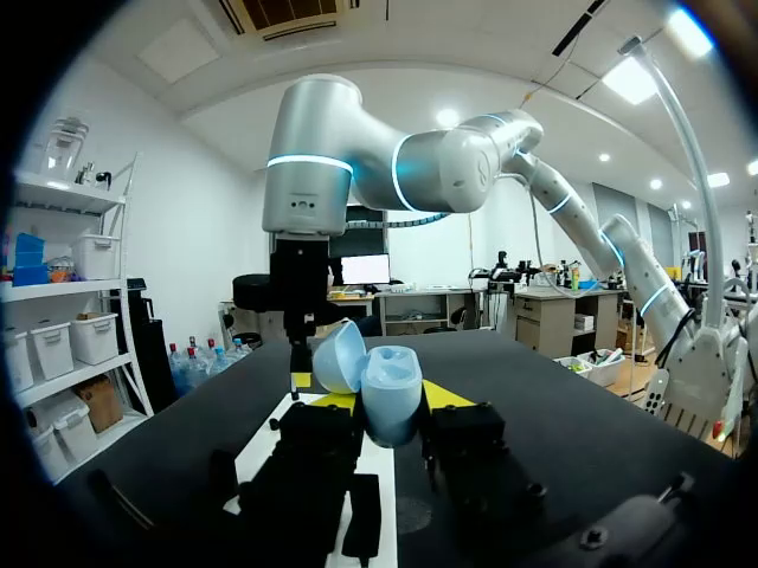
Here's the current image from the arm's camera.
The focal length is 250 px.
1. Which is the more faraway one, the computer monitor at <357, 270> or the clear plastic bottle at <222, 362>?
the computer monitor
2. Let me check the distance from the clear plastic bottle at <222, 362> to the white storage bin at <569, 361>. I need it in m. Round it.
2.33 m
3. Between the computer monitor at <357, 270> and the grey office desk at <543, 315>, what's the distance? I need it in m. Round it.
1.80 m
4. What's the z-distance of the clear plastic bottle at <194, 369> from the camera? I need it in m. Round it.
1.24 m
